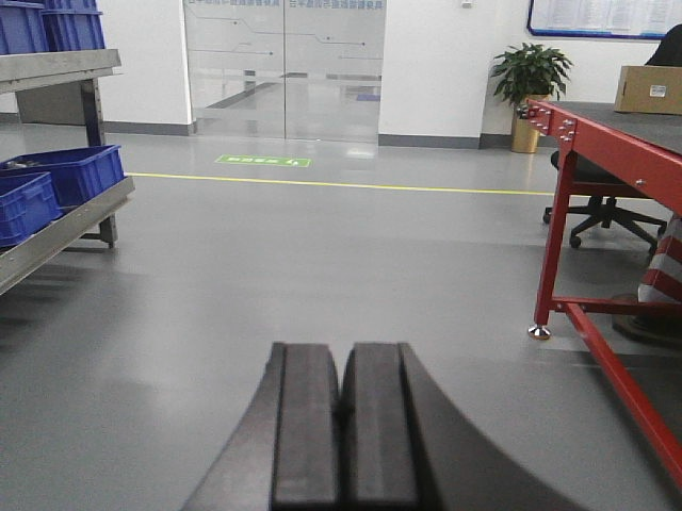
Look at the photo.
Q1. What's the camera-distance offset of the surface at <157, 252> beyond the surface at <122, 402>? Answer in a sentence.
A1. The depth gap between the surface at <122, 402> and the farther surface at <157, 252> is 98 cm.

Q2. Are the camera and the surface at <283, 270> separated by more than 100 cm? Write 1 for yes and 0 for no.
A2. 1

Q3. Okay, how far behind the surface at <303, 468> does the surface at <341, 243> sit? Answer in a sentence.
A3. The range offset of the surface at <341, 243> beyond the surface at <303, 468> is 249 cm.

